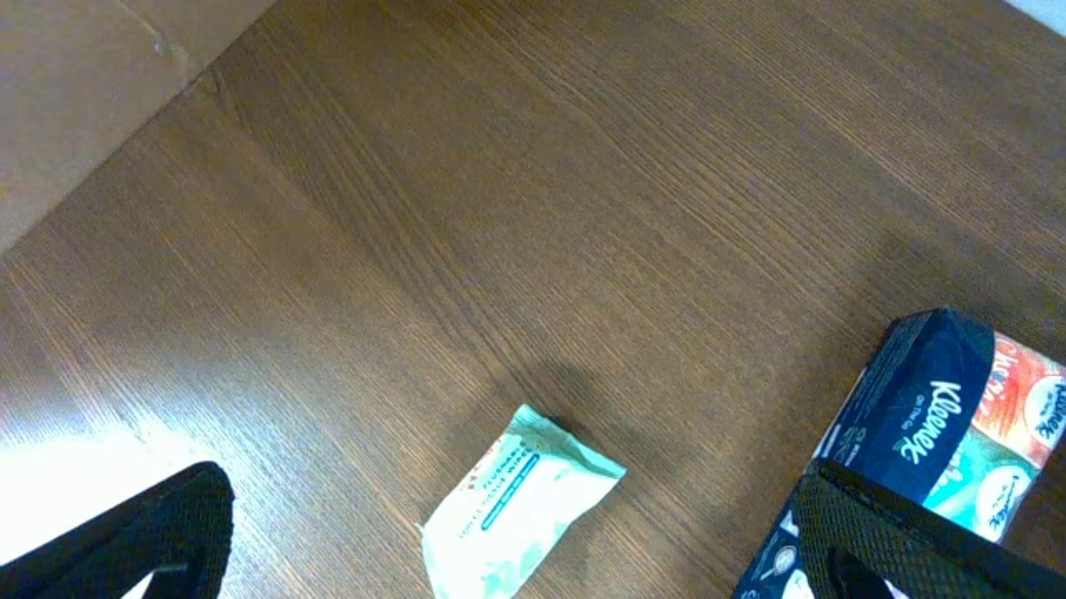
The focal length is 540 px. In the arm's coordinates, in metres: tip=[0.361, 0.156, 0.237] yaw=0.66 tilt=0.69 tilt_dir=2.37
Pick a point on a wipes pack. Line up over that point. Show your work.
Wipes pack: pixel (535, 483)
Going straight down, the gripper lands at: (573, 447)
Error right in the picture ≈ -0.020 m
Error up in the picture ≈ -0.019 m
Picture right, in the arm's axes = (cos(yaw), sin(yaw)) = (cos(0.66), sin(0.66)) = (0.790, 0.613)
Picture up, in the arm's axes = (-sin(yaw), cos(yaw)) = (-0.613, 0.790)
Move = error right * picture right + error up * picture up = -0.020 * (0.790, 0.613) + (-0.019) * (-0.613, 0.790) = (-0.004, -0.027) m
New position = tip + move = (0.361, 0.156) + (-0.004, -0.027) = (0.357, 0.129) m
Distance to move = sqrt((-0.004)^2 + (-0.027)^2) = 0.027 m
Lined up before the move (within 0.02 m)? 0.027 >= 0.02, so no
